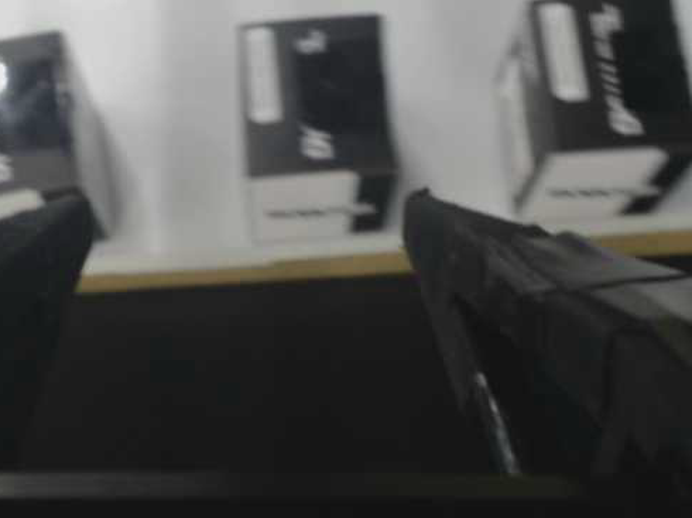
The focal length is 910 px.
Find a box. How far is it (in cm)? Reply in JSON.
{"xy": [319, 154], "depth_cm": 29.0}
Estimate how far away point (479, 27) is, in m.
0.364
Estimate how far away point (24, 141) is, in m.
0.297
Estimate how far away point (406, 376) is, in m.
0.328
